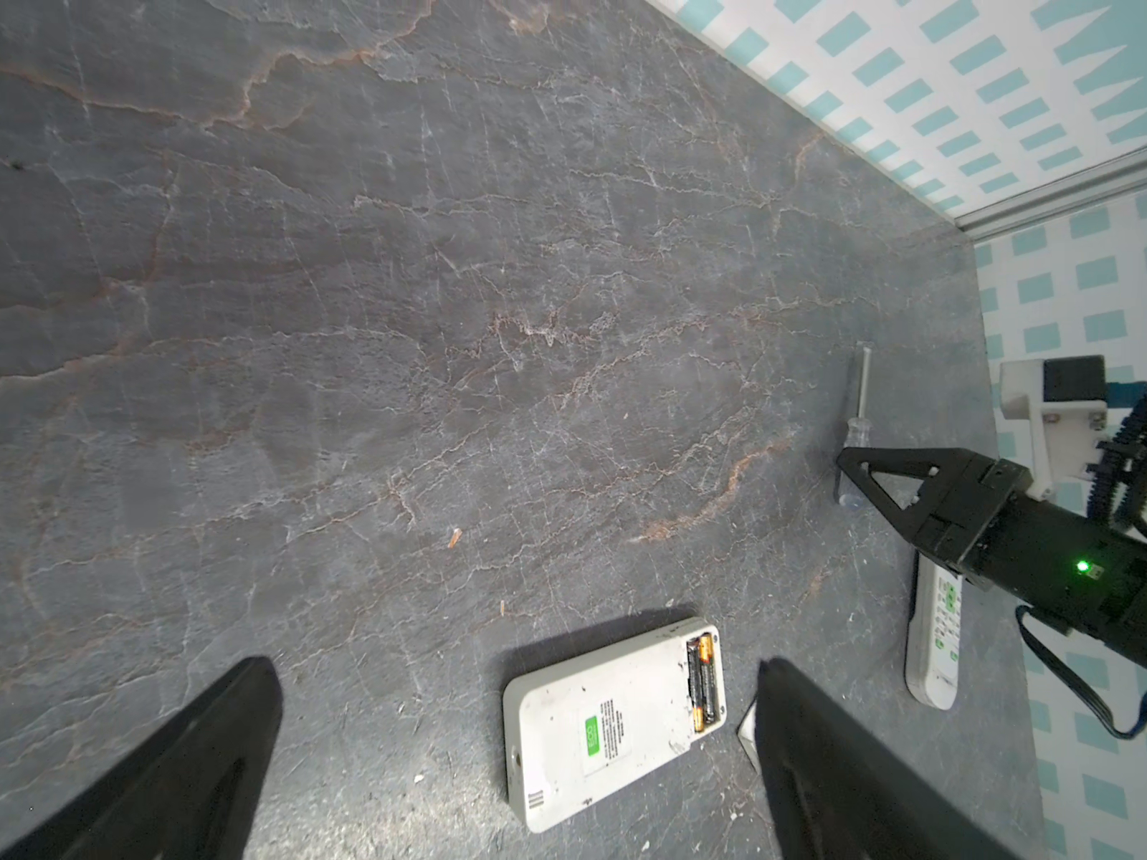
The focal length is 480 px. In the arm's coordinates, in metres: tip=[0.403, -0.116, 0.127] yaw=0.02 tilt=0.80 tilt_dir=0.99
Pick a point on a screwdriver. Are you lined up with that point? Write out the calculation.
Screwdriver: pixel (857, 425)
Where the gripper would land, going straight down: (357, 597)
Offset right in the picture ≈ 0.405 m
Offset up in the picture ≈ 0.095 m
Picture right, in the arm's axes = (cos(yaw), sin(yaw)) = (cos(0.02), sin(0.02)) = (1.000, 0.020)
Picture up, in the arm's axes = (-sin(yaw), cos(yaw)) = (-0.020, 1.000)
Move = offset right × picture right + offset up × picture up = 0.405 × (1.000, 0.020) + 0.095 × (-0.020, 1.000) = (0.403, 0.103) m
Goal = tip + move = (0.403, -0.116) + (0.403, 0.103) = (0.806, -0.013) m
Length of the move = √(0.403² + 0.103²) = 0.416 m
Lined up (within 0.02 m)? 0.416 ≥ 0.02, so no
